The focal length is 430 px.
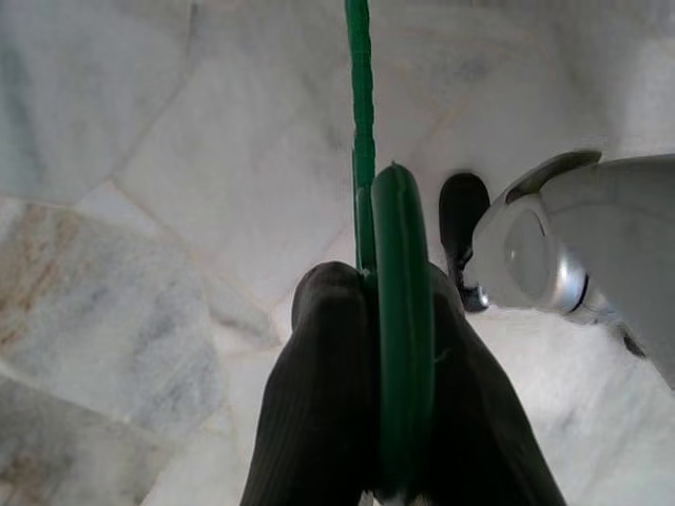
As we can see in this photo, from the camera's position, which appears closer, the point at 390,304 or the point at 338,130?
the point at 390,304

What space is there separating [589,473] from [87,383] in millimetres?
818

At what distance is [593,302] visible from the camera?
0.243m

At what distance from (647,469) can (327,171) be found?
656mm

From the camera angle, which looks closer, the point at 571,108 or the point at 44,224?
the point at 571,108

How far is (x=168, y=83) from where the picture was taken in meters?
0.606

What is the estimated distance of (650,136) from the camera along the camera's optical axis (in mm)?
563

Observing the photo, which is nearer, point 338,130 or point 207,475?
point 338,130

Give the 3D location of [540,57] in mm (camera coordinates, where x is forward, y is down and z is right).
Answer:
(557, -256, 263)

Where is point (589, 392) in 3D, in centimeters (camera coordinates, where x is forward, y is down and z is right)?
(63.1, 21.1, 37.0)

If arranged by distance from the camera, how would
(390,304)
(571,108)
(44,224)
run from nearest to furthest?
(390,304) < (571,108) < (44,224)

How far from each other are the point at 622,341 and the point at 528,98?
375mm

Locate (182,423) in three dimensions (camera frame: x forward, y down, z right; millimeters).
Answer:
(698, 284, -261)

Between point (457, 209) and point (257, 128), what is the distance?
29.9cm

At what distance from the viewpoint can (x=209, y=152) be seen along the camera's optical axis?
0.617 m

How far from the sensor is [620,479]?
2.119 ft

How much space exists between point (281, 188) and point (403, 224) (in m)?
0.565

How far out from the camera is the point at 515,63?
0.560m

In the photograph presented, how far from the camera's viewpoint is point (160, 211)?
0.643 meters

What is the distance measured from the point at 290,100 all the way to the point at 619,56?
1.438ft

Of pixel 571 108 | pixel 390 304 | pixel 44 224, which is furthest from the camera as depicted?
pixel 44 224

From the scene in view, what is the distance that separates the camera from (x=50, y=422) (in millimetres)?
725

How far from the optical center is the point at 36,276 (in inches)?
27.05
